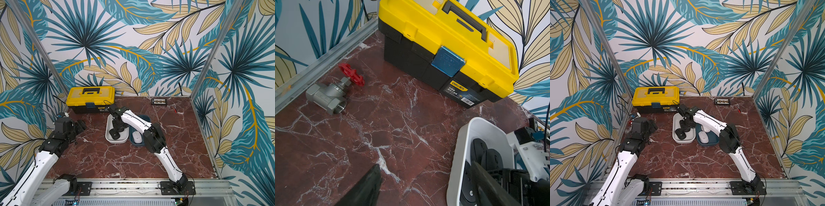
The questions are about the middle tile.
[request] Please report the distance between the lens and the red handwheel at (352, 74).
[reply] 10.1 inches
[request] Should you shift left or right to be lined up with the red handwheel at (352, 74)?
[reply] left
